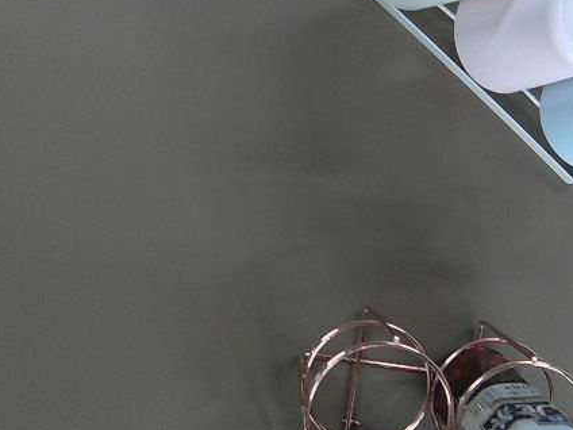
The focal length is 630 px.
**Question:** From the camera's point of view, is the surface at (287,69) more than 0.27m away? Answer yes or no.
**Answer:** yes

**Question:** What is the depth value of the surface at (95,125) in m? Just the number.
**Answer:** 0.466

**Question:** Estimate the camera's range to the surface at (407,104). In m, please. Just the number.
**Answer:** 0.469

